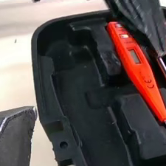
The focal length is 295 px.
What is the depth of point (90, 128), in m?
0.208
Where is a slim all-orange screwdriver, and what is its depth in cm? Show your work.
Location: (141, 75)
Endpoints: (135, 88), (154, 78)
Size in the image = √((154 - 135)² + (88 - 78)²) = 21 px
Actual size ≈ 1.6 cm
Distance = focal length × actual size / size in the image = 295 × 1.6 / 21 = 22.5 cm
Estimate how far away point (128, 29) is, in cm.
21.2
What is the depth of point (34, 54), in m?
0.219
